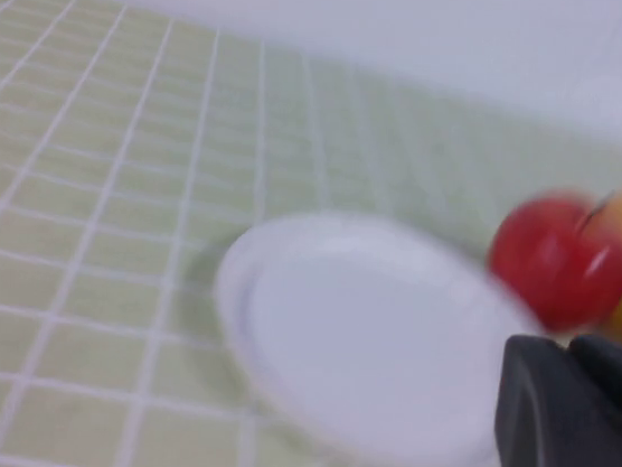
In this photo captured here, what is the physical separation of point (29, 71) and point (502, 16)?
470mm

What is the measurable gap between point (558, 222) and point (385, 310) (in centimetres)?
11.4

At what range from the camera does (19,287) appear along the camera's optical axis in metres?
0.320

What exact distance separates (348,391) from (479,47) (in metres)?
0.519

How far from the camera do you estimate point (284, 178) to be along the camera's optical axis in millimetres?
491

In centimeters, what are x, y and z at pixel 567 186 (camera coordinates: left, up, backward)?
(-24.0, 4.4, -63.9)

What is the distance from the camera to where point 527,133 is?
0.734 metres

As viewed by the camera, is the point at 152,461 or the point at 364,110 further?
the point at 364,110

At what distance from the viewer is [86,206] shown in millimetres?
391

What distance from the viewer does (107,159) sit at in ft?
1.453

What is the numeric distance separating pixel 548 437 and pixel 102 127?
449 millimetres

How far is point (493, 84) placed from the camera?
75.7 centimetres

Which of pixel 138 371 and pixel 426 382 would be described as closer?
pixel 138 371

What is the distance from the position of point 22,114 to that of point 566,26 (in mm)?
550

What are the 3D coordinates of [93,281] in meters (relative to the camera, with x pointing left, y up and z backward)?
(0.109, -0.024, -0.338)

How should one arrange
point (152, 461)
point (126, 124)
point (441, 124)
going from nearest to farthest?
point (152, 461), point (126, 124), point (441, 124)

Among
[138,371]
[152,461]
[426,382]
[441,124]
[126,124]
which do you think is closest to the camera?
[152,461]

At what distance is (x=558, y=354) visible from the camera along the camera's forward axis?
102 millimetres

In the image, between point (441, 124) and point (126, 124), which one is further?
point (441, 124)

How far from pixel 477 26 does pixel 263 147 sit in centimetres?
32.5

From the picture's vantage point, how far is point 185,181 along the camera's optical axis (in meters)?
0.446

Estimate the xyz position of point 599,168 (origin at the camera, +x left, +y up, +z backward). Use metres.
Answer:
(-0.296, 0.067, -0.707)

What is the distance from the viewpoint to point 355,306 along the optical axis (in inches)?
14.99
